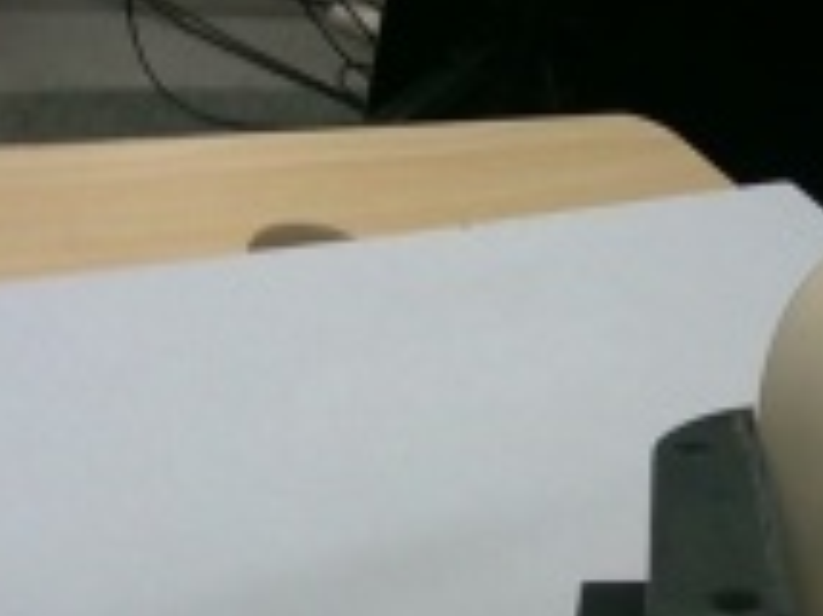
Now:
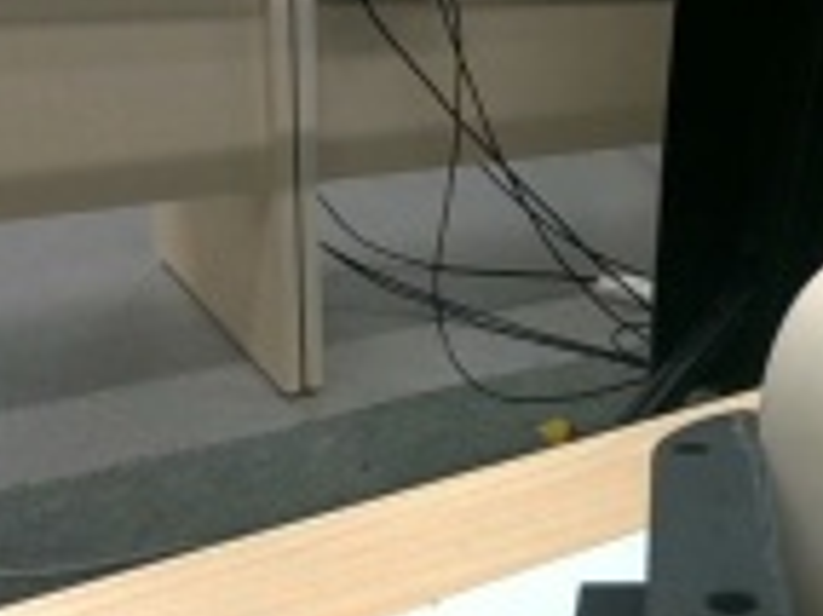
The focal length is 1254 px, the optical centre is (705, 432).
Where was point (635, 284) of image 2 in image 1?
[367, 19]
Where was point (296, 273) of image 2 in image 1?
out of view
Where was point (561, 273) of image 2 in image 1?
out of view
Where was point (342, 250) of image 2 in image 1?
out of view
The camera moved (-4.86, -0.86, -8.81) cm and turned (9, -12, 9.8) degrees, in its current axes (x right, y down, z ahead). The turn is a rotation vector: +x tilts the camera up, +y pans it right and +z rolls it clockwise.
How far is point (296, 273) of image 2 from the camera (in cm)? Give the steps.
In image 1: out of view, so can't triangulate
Depth: about 174.1 cm
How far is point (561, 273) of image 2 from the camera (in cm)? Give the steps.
In image 1: out of view, so can't triangulate
Depth: about 227.3 cm
